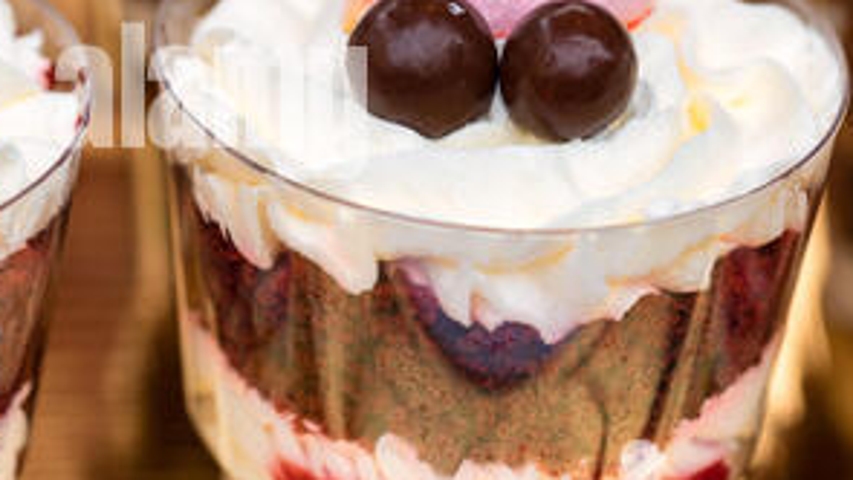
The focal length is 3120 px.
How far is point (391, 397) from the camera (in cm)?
33.9
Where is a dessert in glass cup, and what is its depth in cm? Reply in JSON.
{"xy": [487, 212], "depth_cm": 33.2}
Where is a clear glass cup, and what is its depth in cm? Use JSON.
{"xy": [446, 383], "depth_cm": 33.5}
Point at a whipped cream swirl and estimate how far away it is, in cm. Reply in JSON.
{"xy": [490, 169], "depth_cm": 33.3}
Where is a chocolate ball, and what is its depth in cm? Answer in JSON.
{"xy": [423, 62], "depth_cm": 33.5}
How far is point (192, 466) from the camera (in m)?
0.403
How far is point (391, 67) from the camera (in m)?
0.337
